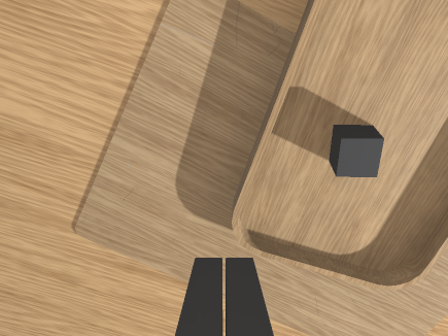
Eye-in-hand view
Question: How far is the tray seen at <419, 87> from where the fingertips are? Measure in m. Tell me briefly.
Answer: approx 0.334m

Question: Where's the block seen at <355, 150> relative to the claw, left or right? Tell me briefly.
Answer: My answer: right.

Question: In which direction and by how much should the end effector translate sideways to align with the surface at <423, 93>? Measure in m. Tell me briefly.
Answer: Maybe 0.169m right.

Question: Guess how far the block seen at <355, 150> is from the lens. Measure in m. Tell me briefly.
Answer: Roughly 0.346m from the viewpoint.

